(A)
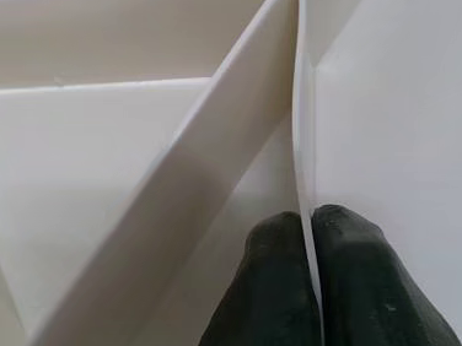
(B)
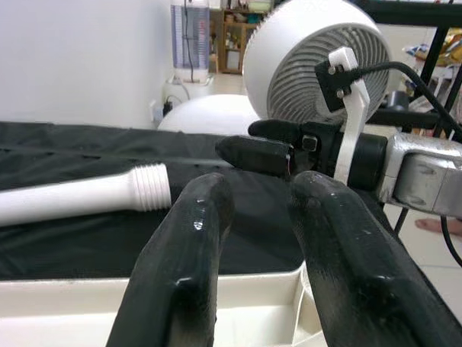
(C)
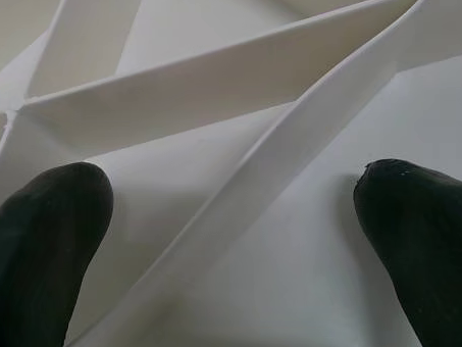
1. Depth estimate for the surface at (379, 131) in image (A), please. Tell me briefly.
About 4.3 inches from the camera.
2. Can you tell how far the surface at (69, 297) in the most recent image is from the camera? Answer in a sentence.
I'd estimate 3.0 inches.
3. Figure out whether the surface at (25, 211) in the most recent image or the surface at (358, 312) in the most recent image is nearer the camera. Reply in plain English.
The surface at (25, 211) in the most recent image, it seems.
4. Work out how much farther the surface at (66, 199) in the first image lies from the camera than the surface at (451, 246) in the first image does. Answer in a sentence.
The gap is 1.4 inches.
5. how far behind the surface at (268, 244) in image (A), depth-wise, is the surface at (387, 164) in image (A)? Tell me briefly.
by 1.3 inches
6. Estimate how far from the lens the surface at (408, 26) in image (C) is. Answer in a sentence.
It's roughly 4.0 inches from the lens.
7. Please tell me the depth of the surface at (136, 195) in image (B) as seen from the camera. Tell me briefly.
Close to 12.8 inches.
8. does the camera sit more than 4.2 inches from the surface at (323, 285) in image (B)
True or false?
false
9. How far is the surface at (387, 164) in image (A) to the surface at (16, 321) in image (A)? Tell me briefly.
Roughly 3.7 inches in a straight line.
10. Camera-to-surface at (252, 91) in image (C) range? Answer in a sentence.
I'd estimate 4.4 inches.
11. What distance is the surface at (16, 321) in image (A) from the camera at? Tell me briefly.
Looks like 4.7 inches.
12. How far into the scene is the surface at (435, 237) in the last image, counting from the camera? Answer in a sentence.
It's roughly 2.9 inches from the lens.
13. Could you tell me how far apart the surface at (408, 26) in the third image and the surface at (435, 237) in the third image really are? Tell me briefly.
Roughly 2.1 inches in a straight line.
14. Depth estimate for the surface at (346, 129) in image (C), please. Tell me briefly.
Approximately 4.6 inches.
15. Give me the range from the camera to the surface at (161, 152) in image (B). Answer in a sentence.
I'd say 18.7 inches.
